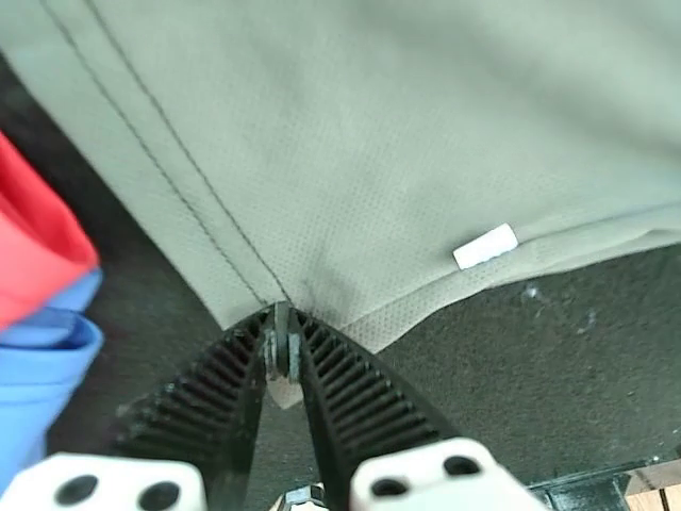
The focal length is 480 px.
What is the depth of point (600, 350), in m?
0.17
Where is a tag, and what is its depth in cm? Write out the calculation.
Position in the image: (486, 245)
Opposite edges: (456, 262), (514, 233)
Apparent size = √((514 − 456)² + (262 − 233)²) = 65 px
Physical size ≈ 1.9 cm
Distance from the camera = focal length × physical size / apparent size = 480 × 1.9 / 65 = 14.0 cm
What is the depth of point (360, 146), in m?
0.13
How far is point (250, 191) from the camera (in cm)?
13.1
